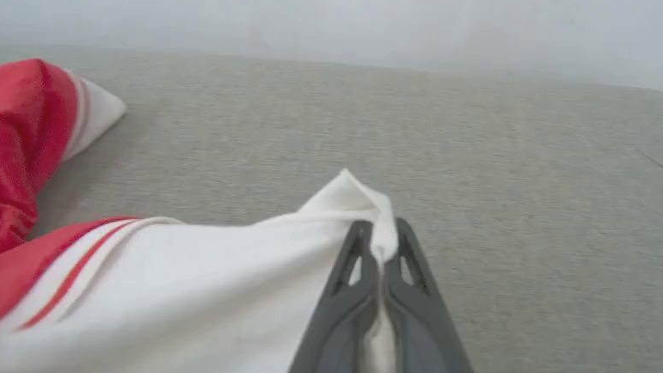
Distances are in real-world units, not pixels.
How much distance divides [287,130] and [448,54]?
24.5cm

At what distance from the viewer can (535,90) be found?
318 millimetres

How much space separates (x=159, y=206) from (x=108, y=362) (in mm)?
97

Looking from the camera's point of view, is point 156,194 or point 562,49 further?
point 562,49

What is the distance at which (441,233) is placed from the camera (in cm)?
22.7

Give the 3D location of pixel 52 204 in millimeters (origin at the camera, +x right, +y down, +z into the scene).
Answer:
(-148, 10, 241)

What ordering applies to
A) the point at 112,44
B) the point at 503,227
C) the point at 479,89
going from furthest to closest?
the point at 112,44 > the point at 479,89 > the point at 503,227

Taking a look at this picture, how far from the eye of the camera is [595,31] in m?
0.39

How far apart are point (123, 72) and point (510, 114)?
283 mm

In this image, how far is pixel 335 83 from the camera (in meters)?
0.31

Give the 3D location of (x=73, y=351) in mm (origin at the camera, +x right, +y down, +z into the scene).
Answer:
(-91, 59, 160)

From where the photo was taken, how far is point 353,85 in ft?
1.03

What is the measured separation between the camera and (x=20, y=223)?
220 millimetres

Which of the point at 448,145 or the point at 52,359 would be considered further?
the point at 448,145

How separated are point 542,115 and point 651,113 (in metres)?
0.10

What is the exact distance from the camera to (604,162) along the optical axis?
0.27 metres

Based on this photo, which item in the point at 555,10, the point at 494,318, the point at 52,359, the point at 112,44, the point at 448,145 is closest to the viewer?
the point at 52,359

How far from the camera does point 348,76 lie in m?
0.32

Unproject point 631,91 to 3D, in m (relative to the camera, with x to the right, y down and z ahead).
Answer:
(0.249, -0.079, 0.323)

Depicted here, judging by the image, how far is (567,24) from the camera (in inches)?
15.33

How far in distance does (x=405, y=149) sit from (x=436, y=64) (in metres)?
0.22

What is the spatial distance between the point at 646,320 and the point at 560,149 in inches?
4.67

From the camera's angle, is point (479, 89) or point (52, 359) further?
point (479, 89)
